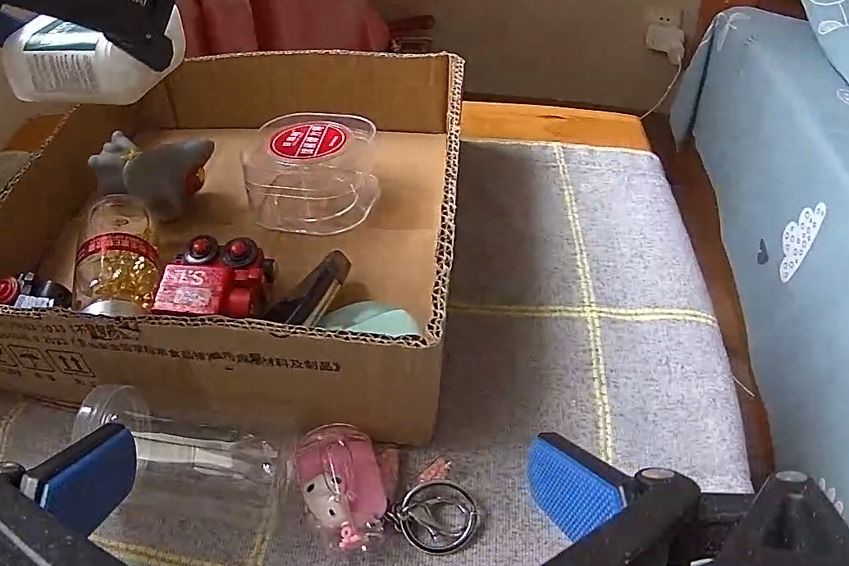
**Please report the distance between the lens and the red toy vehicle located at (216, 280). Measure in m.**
0.290

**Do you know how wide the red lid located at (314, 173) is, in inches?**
2.9

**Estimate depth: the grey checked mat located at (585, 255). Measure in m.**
0.344

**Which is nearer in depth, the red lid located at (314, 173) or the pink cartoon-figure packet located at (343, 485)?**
pink cartoon-figure packet

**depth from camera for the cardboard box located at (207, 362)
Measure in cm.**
24.0

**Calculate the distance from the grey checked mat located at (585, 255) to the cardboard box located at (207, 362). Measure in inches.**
9.1

